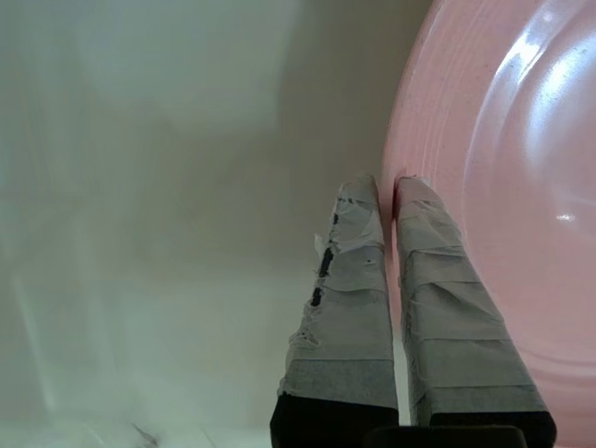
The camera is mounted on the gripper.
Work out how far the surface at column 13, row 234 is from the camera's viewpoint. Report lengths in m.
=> 0.16 m
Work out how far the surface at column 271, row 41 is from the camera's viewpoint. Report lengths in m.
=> 0.14 m
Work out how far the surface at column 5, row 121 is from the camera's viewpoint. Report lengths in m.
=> 0.15 m
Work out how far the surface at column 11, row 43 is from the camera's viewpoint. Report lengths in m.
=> 0.14 m
